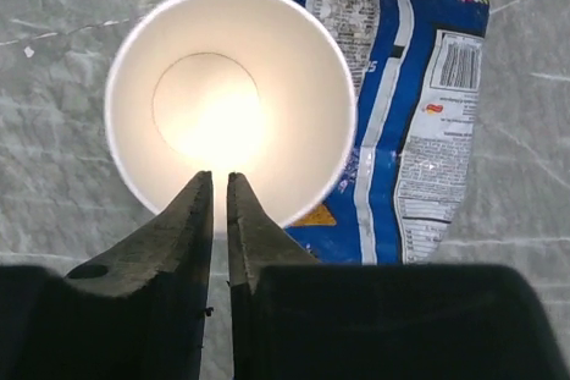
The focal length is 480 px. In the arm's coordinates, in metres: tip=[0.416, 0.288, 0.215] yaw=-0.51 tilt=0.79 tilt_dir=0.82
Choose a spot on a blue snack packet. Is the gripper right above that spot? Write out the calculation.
Blue snack packet: at (410, 37)
Spot straight below the gripper: (190, 146)
Error right in the picture ≈ 0.157 m
Error up in the picture ≈ 0.055 m
Picture right, in the arm's axes = (cos(yaw), sin(yaw)) = (cos(-0.51), sin(-0.51)) = (0.873, -0.488)
Picture up, in the arm's axes = (-sin(yaw), cos(yaw)) = (0.488, 0.873)
Move = error right · picture right + error up · picture up = 0.157 · (0.873, -0.488) + 0.055 · (0.488, 0.873) = (0.164, -0.029) m
Goal = tip + move = (0.416, 0.288) + (0.164, -0.029) = (0.580, 0.259) m
Distance to move = √(0.164² + (-0.029)²) = 0.167 m
Lined up (within 0.02 m)? 0.167 ≥ 0.02, so no
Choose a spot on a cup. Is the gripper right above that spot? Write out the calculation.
Cup: at (228, 82)
Spot straight below the gripper: (190, 146)
Error right in the picture ≈ 0.018 m
Error up in the picture ≈ 0.029 m
Picture right, in the arm's axes = (cos(yaw), sin(yaw)) = (cos(-0.51), sin(-0.51)) = (0.873, -0.488)
Picture up, in the arm's axes = (-sin(yaw), cos(yaw)) = (0.488, 0.873)
Move = error right · picture right + error up · picture up = 0.018 · (0.873, -0.488) + 0.029 · (0.488, 0.873) = (0.030, 0.017) m
Goal = tip + move = (0.416, 0.288) + (0.030, 0.017) = (0.446, 0.305) m
Distance to move = √(0.030² + 0.017²) = 0.034 m
Lined up (within 0.02 m)? 0.034 ≥ 0.02, so no
